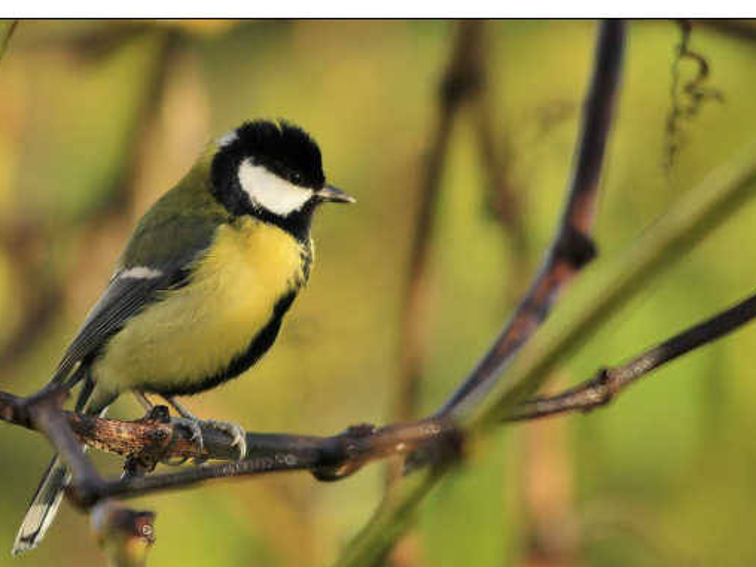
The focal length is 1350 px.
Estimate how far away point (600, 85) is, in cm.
27.0
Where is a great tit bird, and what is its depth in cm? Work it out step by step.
Position in the image: (198, 284)
Opposite edges: (14, 552), (308, 136)
Span in the image = sqrt((308 - 14)^2 + (552 - 136)^2) = 509 px
Actual span: about 12.5 cm
Depth = focal length * actual span / span in the image = 1350 * 12.5 / 509 = 33.2 cm
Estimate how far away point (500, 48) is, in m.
0.333
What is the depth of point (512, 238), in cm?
32.9
